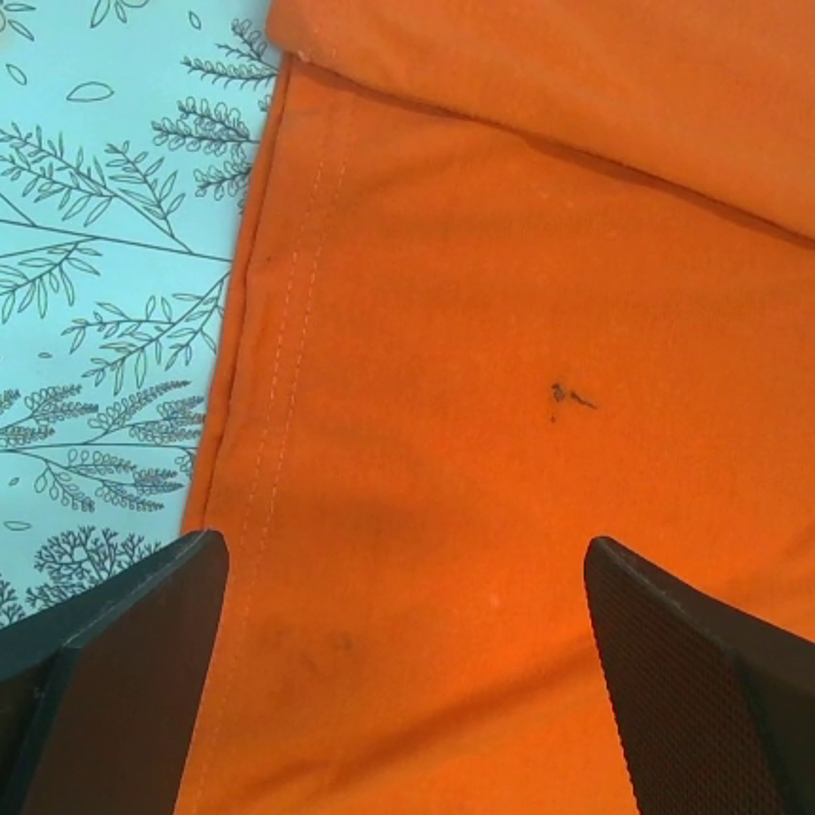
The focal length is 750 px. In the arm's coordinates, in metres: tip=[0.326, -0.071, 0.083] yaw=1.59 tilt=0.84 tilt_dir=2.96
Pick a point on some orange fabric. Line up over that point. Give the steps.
Orange fabric: at (802, 436)
Spot straight below the gripper: (352, 510)
Offset right in the image ≈ 0.145 m
Offset up in the image ≈ 0.021 m
Image right, in the arm's axes = (cos(yaw), sin(yaw)) = (cos(1.59), sin(1.59)) = (-0.019, 1.000)
Image up, in the arm's axes = (-sin(yaw), cos(yaw)) = (-1.000, -0.019)
Move = offset right × image right + offset up × image up = 0.145 × (-0.019, 1.000) + 0.021 × (-1.000, -0.019) = (-0.024, 0.145) m
Goal = tip + move = (0.326, -0.071) + (-0.024, 0.145) = (0.302, 0.074) m
Distance to move = √((-0.024)² + 0.145²) = 0.147 m
Already lined up (within 0.02 m)? 0.147 ≥ 0.02, so no
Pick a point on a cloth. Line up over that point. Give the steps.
Cloth: at (27, 199)
Spot straight below the gripper: (352, 510)
Offset right in the image ≈ -0.085 m
Offset up in the image ≈ 0.084 m
Image right, in the arm's axes = (cos(yaw), sin(yaw)) = (cos(1.59), sin(1.59)) = (-0.019, 1.000)
Image up, in the arm's axes = (-sin(yaw), cos(yaw)) = (-1.000, -0.019)
Move = offset right × image right + offset up × image up = -0.085 × (-0.019, 1.000) + 0.084 × (-1.000, -0.019) = (-0.082, -0.087) m
Goal = tip + move = (0.326, -0.071) + (-0.082, -0.087) = (0.244, -0.158) m
Distance to move = √((-0.082)² + (-0.087)²) = 0.120 m
Already lined up (within 0.02 m)? 0.120 ≥ 0.02, so no
